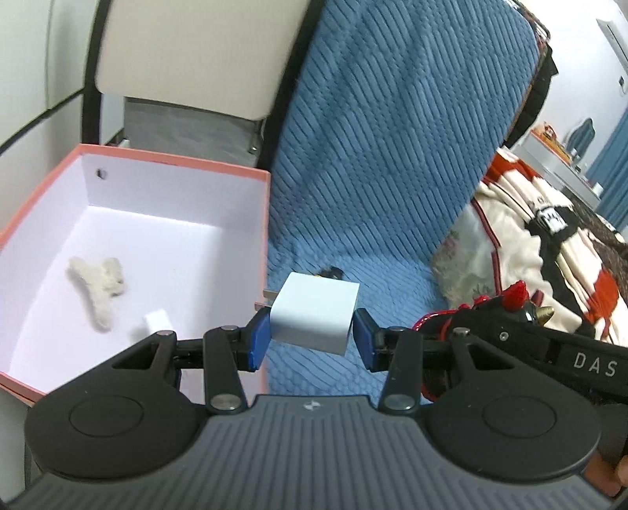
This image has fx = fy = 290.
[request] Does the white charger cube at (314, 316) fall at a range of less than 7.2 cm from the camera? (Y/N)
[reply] N
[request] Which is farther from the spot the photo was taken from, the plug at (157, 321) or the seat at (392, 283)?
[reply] The seat, I'd say.
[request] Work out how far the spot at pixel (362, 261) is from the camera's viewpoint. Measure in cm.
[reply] Close to 52.9 cm.
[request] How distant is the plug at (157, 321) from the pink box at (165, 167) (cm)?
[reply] Approximately 23.0 cm.
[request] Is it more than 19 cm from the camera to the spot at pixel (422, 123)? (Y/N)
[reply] Y
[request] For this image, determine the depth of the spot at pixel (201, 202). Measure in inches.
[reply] It's 16.9 in away.
